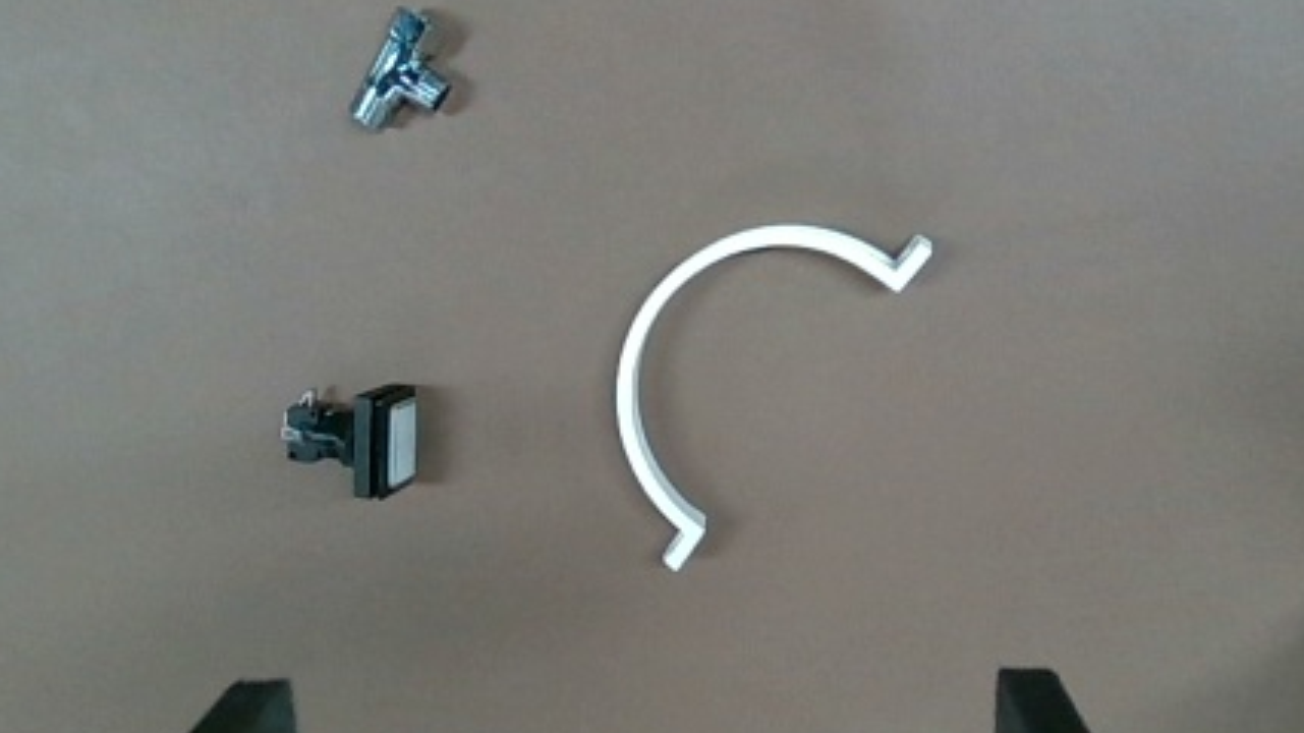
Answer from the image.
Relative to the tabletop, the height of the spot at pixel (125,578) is 0.0 centimetres.
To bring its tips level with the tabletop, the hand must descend 41.4 centimetres.
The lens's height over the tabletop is 57.2 centimetres.
